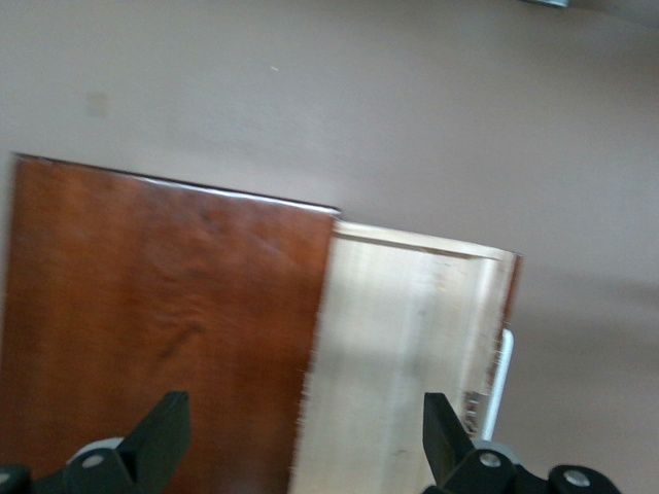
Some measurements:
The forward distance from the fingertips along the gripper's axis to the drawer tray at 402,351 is 272 mm.
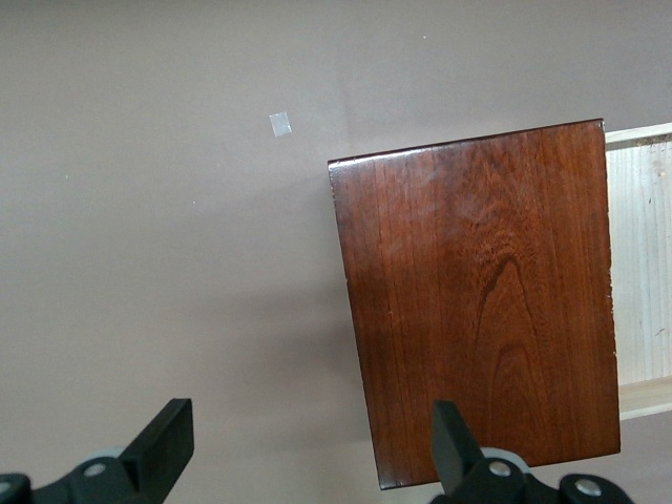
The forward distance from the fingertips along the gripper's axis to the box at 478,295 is 228 mm.
